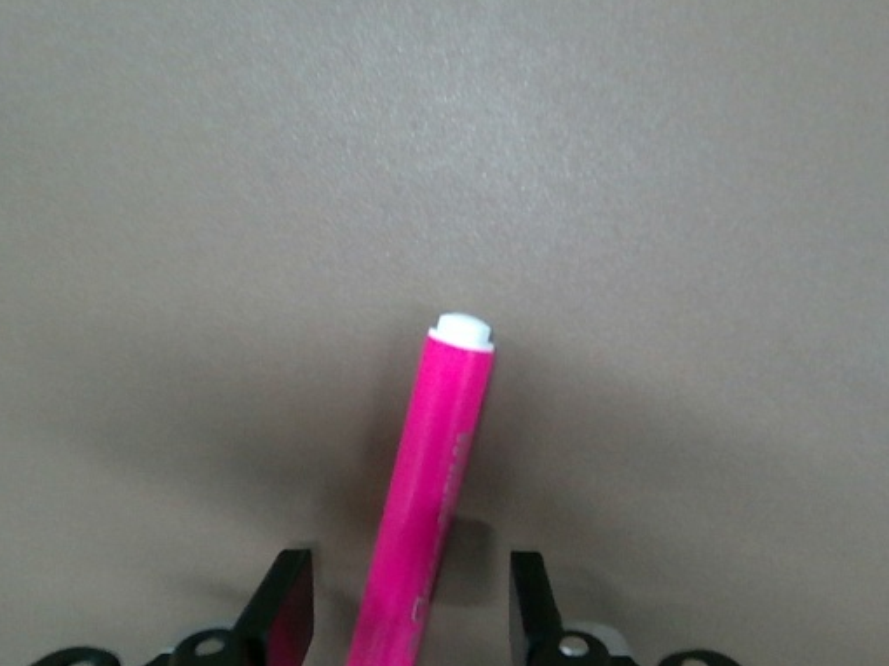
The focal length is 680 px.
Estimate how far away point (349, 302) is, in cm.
15.1
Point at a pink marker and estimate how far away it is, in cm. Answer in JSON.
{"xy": [455, 365], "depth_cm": 13.7}
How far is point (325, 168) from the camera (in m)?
0.15
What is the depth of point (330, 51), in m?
0.14
